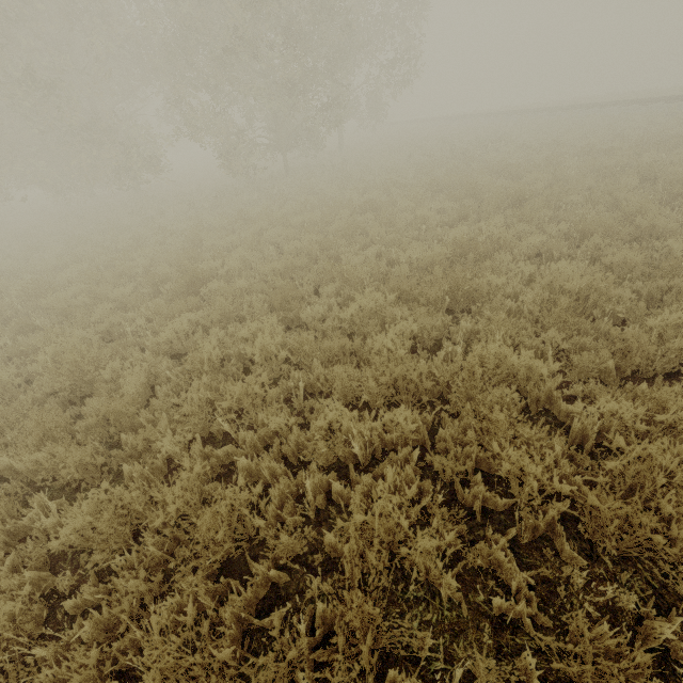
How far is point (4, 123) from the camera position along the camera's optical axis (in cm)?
1756

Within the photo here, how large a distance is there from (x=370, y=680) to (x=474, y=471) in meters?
1.94

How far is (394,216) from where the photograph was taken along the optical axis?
977 cm

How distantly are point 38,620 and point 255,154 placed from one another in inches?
687

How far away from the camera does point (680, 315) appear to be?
3.97m

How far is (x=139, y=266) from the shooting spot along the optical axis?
984cm

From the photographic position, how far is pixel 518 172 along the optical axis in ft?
39.7

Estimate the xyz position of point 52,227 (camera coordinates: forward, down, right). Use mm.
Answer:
(16750, -5575, -14159)

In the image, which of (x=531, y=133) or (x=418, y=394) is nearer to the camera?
(x=418, y=394)

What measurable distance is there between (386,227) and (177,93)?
1299 cm

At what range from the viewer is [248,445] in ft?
12.8

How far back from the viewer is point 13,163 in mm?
17500

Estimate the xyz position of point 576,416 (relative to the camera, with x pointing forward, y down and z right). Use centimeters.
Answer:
(362, 80, 250)

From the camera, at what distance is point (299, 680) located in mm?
2225

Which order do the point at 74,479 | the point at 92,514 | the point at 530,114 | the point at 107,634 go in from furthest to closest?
the point at 530,114 → the point at 74,479 → the point at 92,514 → the point at 107,634

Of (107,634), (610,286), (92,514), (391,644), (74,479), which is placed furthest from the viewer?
(610,286)

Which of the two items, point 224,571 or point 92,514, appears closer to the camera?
point 224,571

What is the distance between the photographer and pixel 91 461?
3855 millimetres

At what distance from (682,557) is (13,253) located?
19587 mm

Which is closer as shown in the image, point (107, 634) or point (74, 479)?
point (107, 634)

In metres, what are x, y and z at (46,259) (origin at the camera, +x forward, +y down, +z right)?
(11.12, -2.66, -9.61)

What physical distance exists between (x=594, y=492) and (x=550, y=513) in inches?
14.4

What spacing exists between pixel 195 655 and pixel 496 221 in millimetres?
8074
